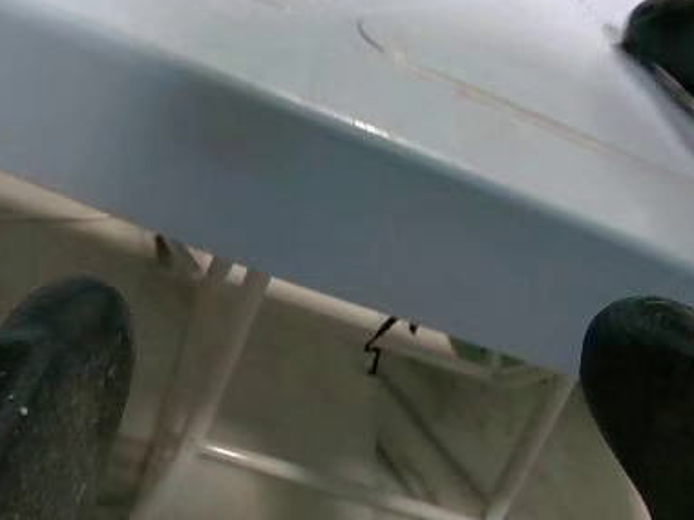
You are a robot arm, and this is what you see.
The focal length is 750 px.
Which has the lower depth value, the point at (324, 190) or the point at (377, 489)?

The point at (324, 190).

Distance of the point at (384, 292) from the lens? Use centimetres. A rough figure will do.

16 cm.

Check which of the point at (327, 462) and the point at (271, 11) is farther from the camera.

The point at (327, 462).

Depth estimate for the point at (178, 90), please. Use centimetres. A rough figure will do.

13 cm.

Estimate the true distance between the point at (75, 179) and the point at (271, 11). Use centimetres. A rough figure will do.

6 cm.

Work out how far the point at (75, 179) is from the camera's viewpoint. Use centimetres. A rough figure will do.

14 cm.

